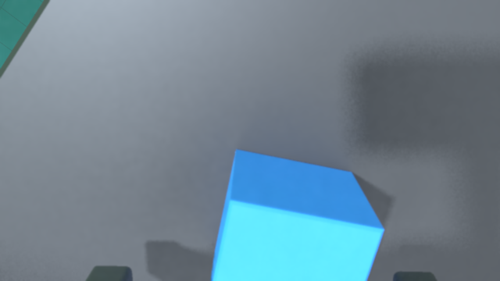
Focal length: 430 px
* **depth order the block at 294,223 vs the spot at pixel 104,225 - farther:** spot at pixel 104,225
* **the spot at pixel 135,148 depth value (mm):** 117
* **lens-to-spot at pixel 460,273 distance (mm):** 128
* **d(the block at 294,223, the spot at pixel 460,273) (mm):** 71
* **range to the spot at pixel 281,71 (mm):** 110
